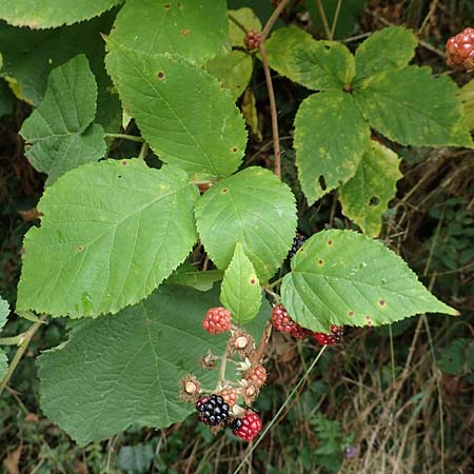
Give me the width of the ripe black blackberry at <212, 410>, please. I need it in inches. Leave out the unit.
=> 0.6
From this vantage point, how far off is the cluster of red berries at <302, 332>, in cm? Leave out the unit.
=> 47.4
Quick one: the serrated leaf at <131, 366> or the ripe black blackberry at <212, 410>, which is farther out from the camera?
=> serrated leaf
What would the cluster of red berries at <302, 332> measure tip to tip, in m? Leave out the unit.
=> 0.036
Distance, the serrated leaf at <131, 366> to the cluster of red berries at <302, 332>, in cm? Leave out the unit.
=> 12.7
